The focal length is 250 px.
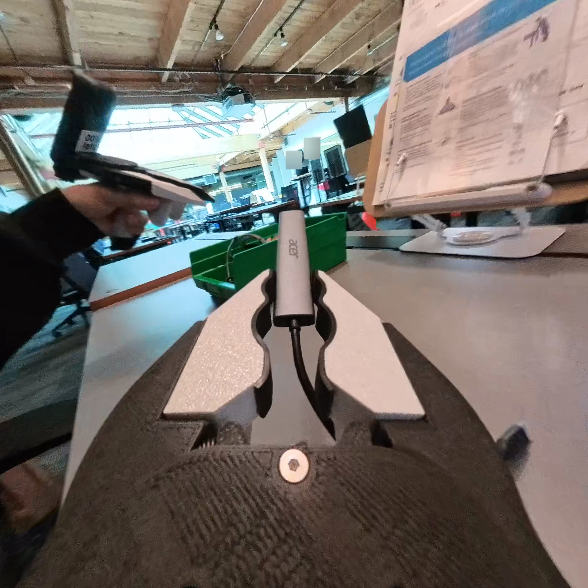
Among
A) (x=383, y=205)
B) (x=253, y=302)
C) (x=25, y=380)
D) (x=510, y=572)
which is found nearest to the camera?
(x=510, y=572)

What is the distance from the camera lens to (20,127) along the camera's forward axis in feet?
13.085

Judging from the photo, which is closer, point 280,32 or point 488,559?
point 488,559

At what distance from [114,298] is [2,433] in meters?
0.445

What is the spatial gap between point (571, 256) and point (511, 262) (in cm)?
6.9

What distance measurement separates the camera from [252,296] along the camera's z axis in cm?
10.7

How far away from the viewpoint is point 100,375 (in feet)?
1.124

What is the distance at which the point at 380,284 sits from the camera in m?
0.403

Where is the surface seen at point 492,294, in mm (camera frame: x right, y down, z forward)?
(242, 1, 301)

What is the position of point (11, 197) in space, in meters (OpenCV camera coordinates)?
(-5.245, -1.799, 4.580)

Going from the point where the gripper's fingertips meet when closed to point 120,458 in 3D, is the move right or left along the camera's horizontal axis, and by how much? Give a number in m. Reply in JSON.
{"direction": "left", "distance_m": 0.038}

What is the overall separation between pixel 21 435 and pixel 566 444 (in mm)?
534

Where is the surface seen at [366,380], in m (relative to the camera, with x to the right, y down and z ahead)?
(0.021, 0.025, 0.071)

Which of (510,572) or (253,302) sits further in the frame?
(253,302)

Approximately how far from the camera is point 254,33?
3.916 meters

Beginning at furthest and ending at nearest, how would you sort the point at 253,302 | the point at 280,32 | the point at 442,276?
the point at 280,32
the point at 442,276
the point at 253,302

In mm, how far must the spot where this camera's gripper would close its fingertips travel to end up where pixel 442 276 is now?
317

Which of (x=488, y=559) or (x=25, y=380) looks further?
(x=25, y=380)

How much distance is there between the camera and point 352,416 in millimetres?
68

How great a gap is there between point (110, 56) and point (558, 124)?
577.2 cm

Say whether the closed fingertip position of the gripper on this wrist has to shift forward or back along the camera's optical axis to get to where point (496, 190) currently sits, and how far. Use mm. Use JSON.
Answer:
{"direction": "forward", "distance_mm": 173}

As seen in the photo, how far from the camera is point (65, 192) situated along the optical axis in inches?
12.06

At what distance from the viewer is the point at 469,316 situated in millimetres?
273

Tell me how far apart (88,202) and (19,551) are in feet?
1.137

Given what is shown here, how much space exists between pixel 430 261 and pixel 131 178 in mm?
466

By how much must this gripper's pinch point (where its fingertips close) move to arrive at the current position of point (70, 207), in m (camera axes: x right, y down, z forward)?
(-0.277, -0.093, 0.154)

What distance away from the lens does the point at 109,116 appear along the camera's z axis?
312 millimetres
